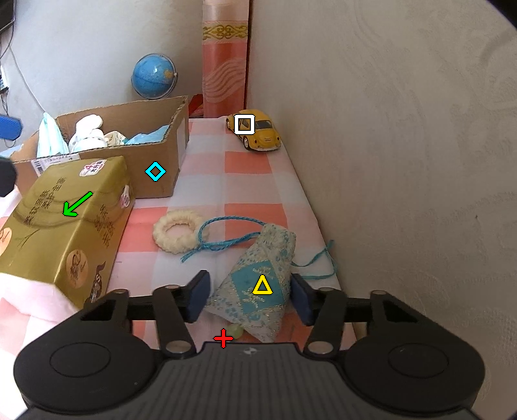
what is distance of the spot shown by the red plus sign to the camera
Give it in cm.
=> 13.8 centimeters.
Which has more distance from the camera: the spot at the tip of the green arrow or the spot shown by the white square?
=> The spot shown by the white square, I'd say.
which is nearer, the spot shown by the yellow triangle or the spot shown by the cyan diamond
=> The spot shown by the yellow triangle sits closer.
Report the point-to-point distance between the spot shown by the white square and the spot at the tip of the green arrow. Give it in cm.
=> ~25.9 centimeters
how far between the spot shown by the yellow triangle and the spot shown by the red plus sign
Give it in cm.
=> About 4.3 centimeters.
